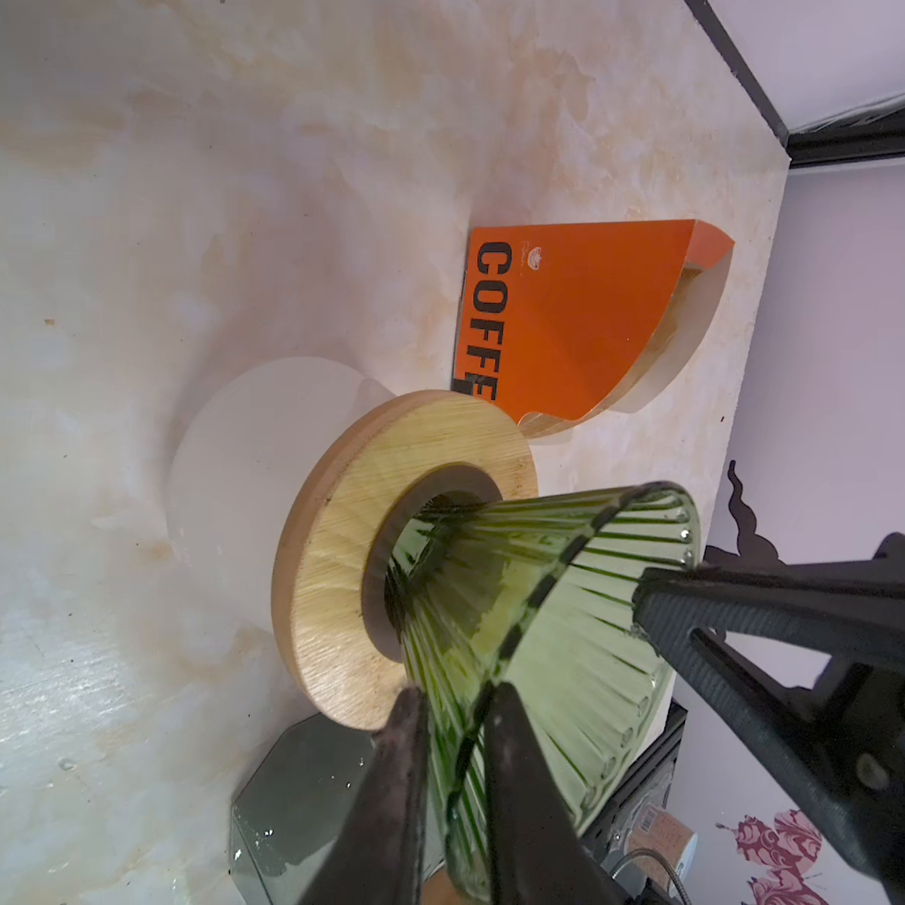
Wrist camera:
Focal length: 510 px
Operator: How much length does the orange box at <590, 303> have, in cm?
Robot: around 12.3cm
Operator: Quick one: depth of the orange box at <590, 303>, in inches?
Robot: around 8.7in
